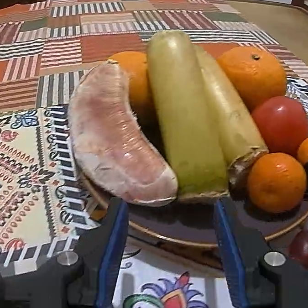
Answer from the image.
lens-to-dark plate located at [186, 228] distance - 15.2 centimeters
the pomelo slice located at [113, 151]_width - 4.5 centimeters
